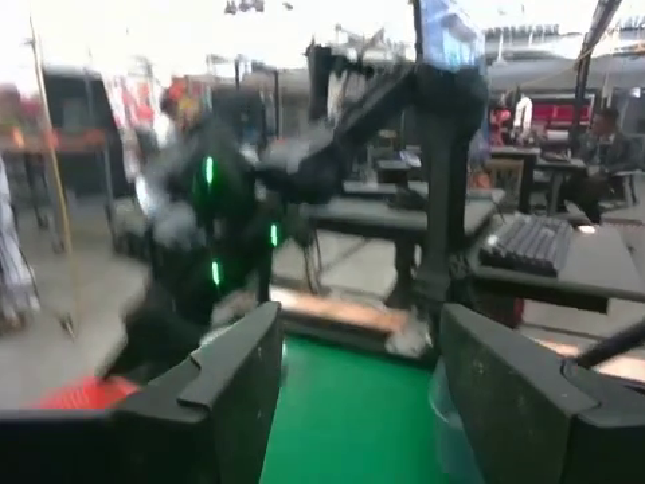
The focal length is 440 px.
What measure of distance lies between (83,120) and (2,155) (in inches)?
45.54

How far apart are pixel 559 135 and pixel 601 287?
4.241 m

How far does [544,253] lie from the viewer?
0.948 m

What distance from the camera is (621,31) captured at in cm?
434.1

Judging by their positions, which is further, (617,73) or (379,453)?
(617,73)

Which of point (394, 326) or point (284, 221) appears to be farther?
point (394, 326)

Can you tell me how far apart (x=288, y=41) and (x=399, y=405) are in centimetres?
474.9

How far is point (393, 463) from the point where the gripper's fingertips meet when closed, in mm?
426

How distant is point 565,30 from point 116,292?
4916 millimetres

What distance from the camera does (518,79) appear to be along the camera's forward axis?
15.326ft

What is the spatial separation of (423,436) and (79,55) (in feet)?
15.680

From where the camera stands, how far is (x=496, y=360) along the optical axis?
7.7cm

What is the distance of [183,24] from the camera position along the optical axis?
4.778 meters

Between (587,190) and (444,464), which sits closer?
(444,464)

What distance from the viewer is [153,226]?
0.364m

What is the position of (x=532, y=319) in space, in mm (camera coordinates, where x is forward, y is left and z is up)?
(2619, -1274, -469)

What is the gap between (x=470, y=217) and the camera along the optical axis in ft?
3.411

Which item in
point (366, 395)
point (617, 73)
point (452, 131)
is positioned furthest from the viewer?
point (617, 73)

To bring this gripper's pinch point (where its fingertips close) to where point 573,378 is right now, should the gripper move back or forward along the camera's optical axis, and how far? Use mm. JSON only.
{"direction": "back", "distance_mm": 42}

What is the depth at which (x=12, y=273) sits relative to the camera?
10.259 feet

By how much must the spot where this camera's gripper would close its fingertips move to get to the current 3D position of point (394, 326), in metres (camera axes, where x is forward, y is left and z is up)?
(0.658, -0.116, -0.128)

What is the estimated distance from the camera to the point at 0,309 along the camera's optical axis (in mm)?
2750

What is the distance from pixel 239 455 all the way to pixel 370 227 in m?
0.985

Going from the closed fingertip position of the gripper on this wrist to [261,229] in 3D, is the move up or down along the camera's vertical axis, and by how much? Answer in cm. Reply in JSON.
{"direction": "up", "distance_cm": 3.2}

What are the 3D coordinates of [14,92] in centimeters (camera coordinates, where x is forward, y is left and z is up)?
(348.5, 248.4, 120.7)

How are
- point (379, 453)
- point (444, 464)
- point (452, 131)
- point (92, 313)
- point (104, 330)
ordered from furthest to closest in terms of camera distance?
point (92, 313), point (104, 330), point (452, 131), point (379, 453), point (444, 464)

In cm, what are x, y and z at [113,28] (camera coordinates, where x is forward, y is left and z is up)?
(429.6, 207.0, 210.9)
